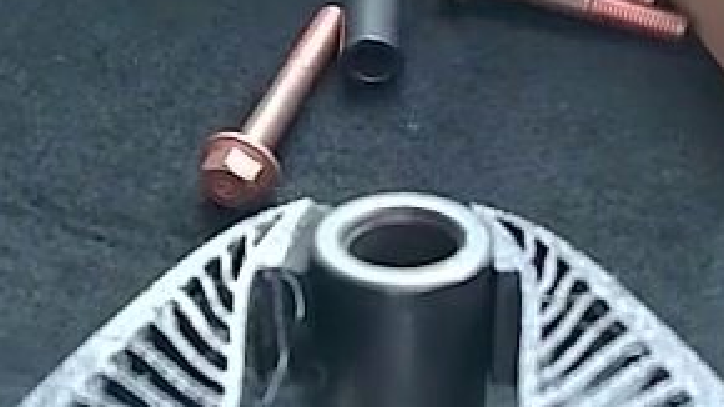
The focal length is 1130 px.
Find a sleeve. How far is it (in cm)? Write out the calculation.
Position in the image: (400, 405)
Endpoints: (310, 379), (488, 379)
Span in the image = 488 - 310 = 178 px
True span ~ 1.9 cm
Depth = focal length * true span / span in the image = 1130 * 1.9 / 178 = 12.1 cm
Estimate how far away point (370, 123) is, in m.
0.309
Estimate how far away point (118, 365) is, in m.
0.101
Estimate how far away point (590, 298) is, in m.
0.115
